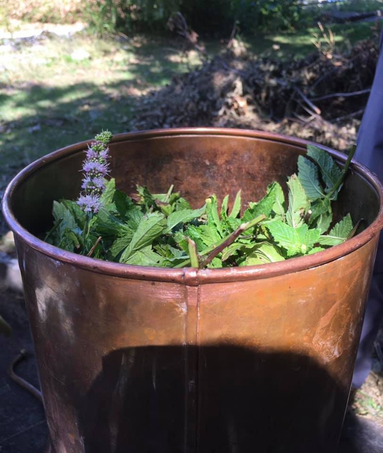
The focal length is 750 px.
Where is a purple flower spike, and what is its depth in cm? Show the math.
Location: (95, 173)
Opposite edges: (86, 212), (103, 131)
Apparent span = √((103 − 86)² + (212 − 131)²) = 83 px
Physical span ≈ 8.1 cm
Distance = focal length × physical span / apparent span = 750 × 8.1 / 83 = 73.2 cm
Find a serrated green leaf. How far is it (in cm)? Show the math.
Location: (296, 202)
Opposite edges: (296, 175), (297, 227)
Apparent span = √((297 − 296)² + (227 − 175)²) = 52 px
Physical span ≈ 5.6 cm
Distance = focal length × physical span / apparent span = 750 × 5.6 / 52 = 80.8 cm
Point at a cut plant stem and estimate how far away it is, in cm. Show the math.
Location: (231, 238)
Opposite edges: (199, 266), (263, 214)
Apparent span = √((263 − 199)² + (266 − 214)²) = 82 px
Physical span ≈ 6.7 cm
Distance = focal length × physical span / apparent span = 750 × 6.7 / 82 = 61.3 cm
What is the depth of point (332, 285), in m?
0.635
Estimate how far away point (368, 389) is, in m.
1.006
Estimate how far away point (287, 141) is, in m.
0.844
